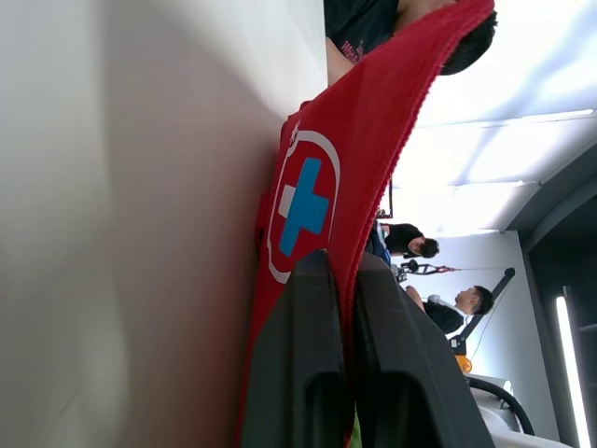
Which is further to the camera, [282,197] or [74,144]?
[282,197]

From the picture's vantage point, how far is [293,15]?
334 mm

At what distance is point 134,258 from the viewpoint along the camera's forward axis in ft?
0.315

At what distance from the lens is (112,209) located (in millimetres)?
89

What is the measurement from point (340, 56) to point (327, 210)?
2.868 feet

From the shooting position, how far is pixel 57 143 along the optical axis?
74mm

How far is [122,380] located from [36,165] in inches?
2.15

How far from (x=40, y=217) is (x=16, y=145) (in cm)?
1.4

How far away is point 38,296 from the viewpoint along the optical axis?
0.226ft

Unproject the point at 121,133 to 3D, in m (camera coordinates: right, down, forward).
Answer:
(-0.046, -0.024, 0.093)

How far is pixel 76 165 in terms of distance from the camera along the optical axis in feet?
0.258

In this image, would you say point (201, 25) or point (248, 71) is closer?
point (201, 25)

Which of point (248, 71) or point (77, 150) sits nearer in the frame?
point (77, 150)

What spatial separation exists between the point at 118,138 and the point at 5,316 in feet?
0.160

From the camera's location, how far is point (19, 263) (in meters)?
0.065

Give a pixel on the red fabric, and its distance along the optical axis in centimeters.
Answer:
[308,201], 12.9 centimeters

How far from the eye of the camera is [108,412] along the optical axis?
8.5 centimetres

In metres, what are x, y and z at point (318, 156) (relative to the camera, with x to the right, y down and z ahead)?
(0.006, -0.024, 0.125)
